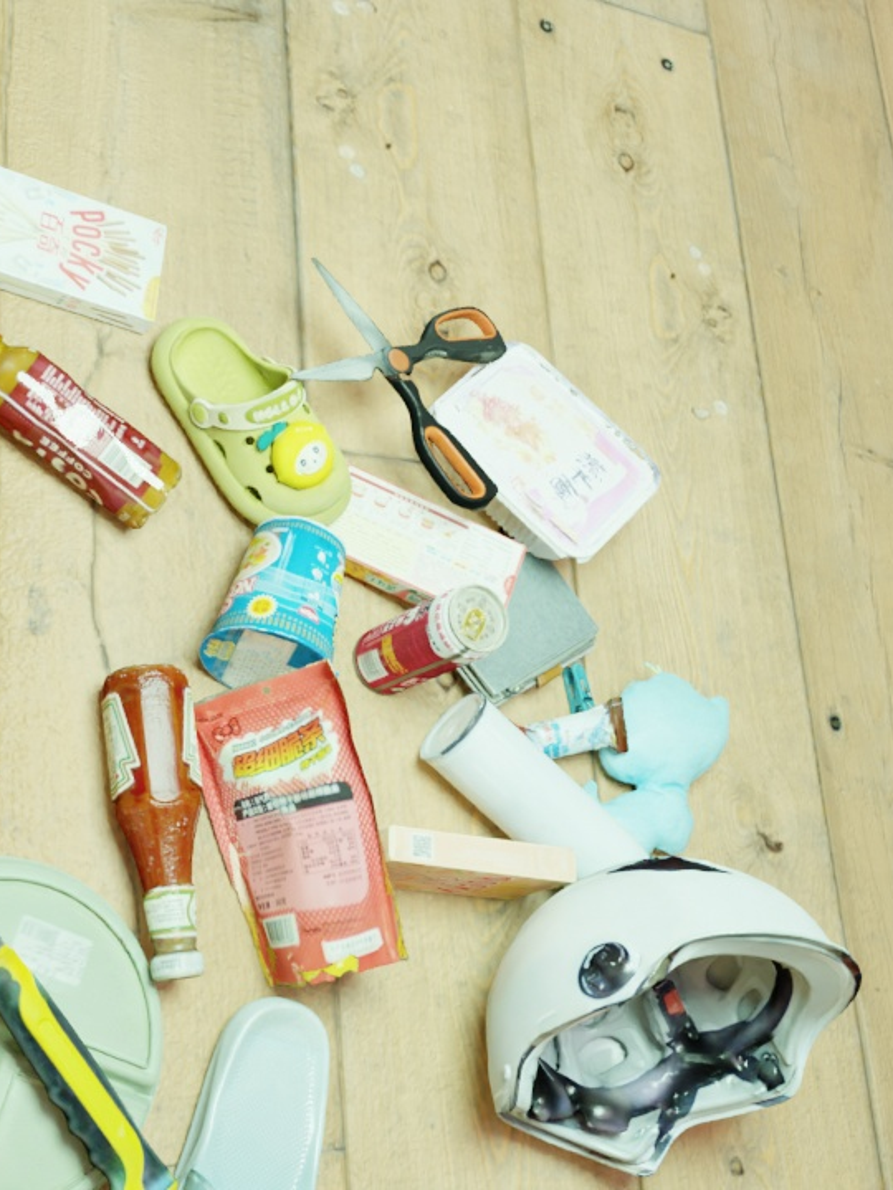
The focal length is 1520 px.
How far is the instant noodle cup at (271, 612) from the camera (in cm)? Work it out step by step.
Opposite edges: (271, 518), (271, 677)
Physical span across the line of sight: about 11.3 cm
Span in pixels = 677 - 518 = 159 px
Depth = focal length * physical span / span in pixels = 1520 * 11.3 / 159 = 108.0 cm
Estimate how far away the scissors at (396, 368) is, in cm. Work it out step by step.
Opposite edges: (313, 259), (485, 508)
Physical span across the line of sight: about 22.8 cm
Span in pixels = sqrt((485 - 313)^2 + (508 - 259)^2) = 303 px
Depth = focal length * physical span / span in pixels = 1520 * 22.8 / 303 = 114.4 cm
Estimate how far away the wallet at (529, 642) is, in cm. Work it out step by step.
Opposite edges: (563, 577), (490, 702)
Physical span across the line of sight: about 11.4 cm
Span in pixels = sqrt((563 - 490)^2 + (702 - 577)^2) = 145 px
Depth = focal length * physical span / span in pixels = 1520 * 11.4 / 145 = 119.5 cm
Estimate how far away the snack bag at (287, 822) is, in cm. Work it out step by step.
Opposite edges: (255, 684), (338, 980)
Physical span across the line of sight: about 20.8 cm
Span in pixels = sqrt((338 - 255)^2 + (980 - 684)^2) = 307 px
Depth = focal length * physical span / span in pixels = 1520 * 20.8 / 307 = 103.0 cm
